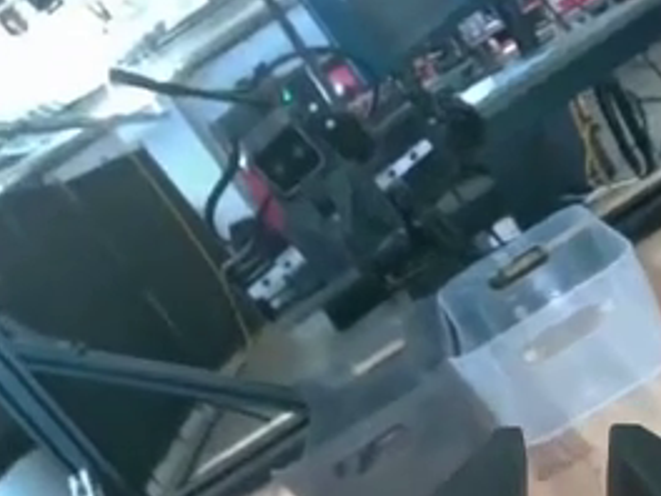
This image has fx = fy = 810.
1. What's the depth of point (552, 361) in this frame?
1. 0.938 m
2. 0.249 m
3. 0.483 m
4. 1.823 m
3.
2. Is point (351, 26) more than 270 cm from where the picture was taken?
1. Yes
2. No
2.
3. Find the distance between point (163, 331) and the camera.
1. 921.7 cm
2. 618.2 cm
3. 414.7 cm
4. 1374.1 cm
3.
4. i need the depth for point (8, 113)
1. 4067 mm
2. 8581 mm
1.
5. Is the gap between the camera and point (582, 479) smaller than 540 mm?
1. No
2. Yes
2.
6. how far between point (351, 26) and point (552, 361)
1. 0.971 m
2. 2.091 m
1.
